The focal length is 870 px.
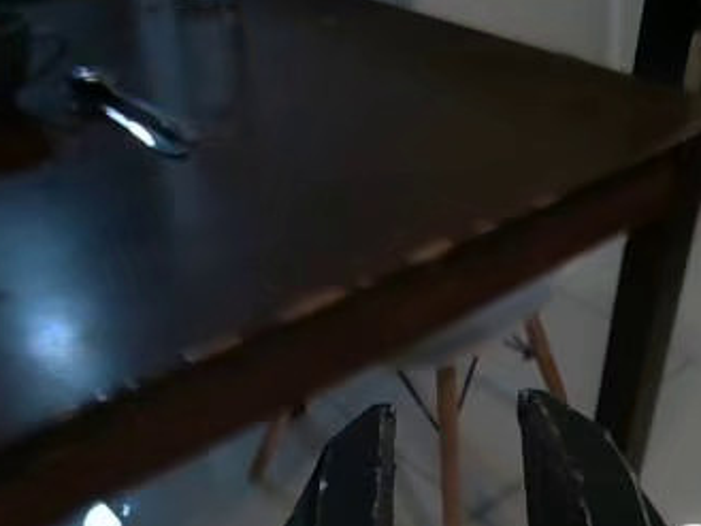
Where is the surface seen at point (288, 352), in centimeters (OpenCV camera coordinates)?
(-3.0, 4.4, 42.5)

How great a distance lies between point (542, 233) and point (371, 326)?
0.137 metres

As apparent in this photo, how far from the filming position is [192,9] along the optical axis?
0.938 meters

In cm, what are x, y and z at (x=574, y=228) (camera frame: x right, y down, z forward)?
(14.0, -2.1, 54.6)

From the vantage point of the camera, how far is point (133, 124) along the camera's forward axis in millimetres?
647

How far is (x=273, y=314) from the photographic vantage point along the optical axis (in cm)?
42.7

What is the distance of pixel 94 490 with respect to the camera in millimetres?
384

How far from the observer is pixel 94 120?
2.163 feet

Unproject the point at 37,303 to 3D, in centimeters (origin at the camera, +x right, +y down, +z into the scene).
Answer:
(-15.8, 2.1, 44.4)

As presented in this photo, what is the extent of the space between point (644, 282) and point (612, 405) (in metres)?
0.147

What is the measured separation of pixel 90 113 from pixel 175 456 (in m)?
0.351

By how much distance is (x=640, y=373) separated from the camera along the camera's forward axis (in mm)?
749

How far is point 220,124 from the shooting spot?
0.645 meters

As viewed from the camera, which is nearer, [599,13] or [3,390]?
[3,390]

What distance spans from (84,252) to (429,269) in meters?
0.190

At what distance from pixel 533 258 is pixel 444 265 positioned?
0.252ft

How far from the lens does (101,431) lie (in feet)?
1.231

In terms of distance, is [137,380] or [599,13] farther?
[599,13]

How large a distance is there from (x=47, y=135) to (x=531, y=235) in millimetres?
353

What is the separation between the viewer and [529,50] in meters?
0.788
